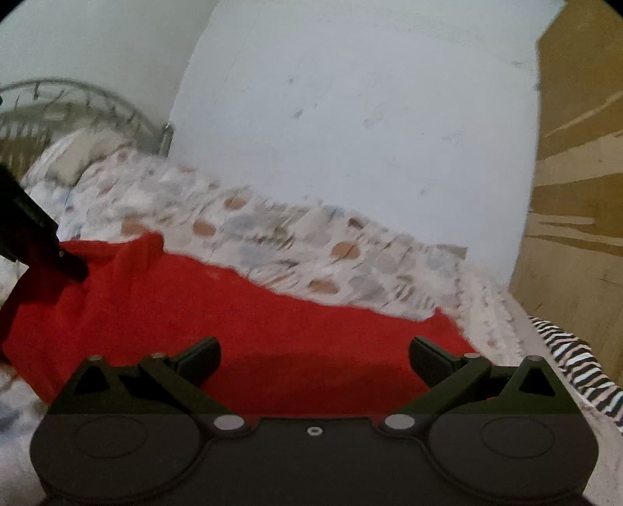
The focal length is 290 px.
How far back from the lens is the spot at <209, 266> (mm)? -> 344
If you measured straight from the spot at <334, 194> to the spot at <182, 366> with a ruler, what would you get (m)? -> 1.504
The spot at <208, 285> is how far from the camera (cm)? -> 29.1
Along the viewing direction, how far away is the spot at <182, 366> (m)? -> 0.093
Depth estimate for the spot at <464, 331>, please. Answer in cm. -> 39.7
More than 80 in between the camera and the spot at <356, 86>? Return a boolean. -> false
